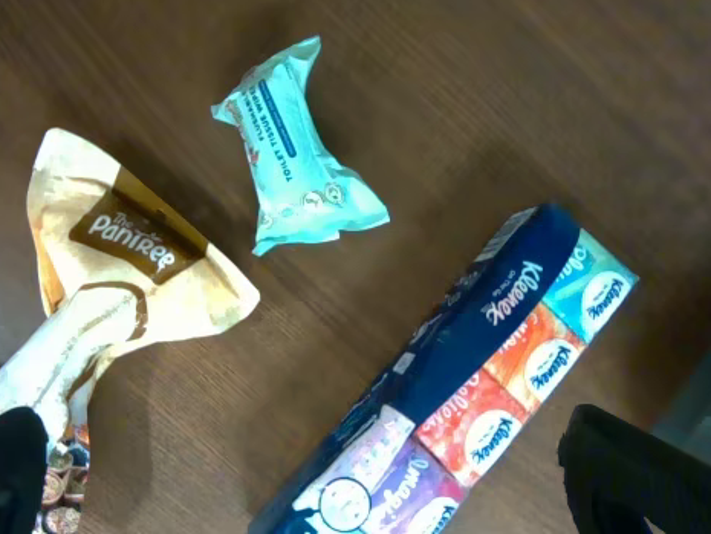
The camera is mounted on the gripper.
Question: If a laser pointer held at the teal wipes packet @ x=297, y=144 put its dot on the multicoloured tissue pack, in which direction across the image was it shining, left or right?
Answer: Right.

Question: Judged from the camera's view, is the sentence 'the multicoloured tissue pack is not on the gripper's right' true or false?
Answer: False.

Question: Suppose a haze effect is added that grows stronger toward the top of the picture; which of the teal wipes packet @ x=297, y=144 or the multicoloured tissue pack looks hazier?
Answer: The teal wipes packet.

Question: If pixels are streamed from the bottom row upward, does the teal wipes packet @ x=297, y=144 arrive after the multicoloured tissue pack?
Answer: Yes.

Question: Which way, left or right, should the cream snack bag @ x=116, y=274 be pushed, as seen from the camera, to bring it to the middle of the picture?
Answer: Right.

